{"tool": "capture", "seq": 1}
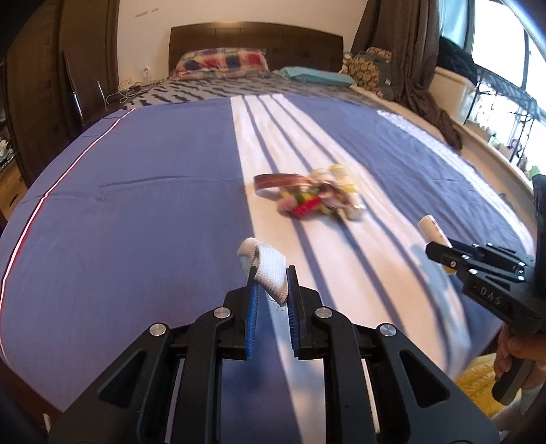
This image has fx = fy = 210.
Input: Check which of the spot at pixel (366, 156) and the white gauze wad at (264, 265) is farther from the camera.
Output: the spot at pixel (366, 156)
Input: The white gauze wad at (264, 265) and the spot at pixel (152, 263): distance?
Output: 0.129 m
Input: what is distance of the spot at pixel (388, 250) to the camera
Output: 0.203 m
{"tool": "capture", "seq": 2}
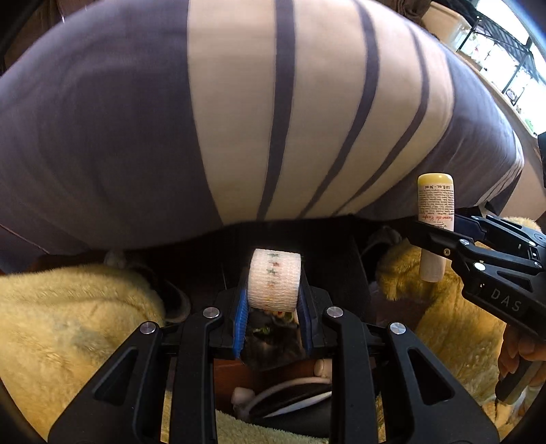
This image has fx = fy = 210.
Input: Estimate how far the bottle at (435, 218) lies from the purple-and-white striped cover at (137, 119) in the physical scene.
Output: 0.195 m
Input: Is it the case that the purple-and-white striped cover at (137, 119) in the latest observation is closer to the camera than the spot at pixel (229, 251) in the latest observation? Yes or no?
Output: yes
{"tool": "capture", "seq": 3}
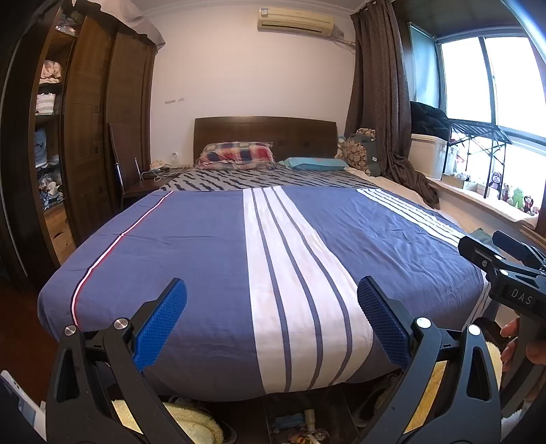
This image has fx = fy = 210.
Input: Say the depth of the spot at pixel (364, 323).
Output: 0.306 m
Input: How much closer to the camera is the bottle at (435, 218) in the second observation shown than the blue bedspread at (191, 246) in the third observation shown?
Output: 0.396 m
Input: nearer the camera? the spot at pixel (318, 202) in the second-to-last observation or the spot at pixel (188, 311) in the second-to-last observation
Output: the spot at pixel (318, 202) in the second-to-last observation
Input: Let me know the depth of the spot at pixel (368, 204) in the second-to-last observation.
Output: 0.267 m
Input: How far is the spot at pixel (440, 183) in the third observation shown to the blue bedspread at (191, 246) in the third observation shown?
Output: 1.461 m
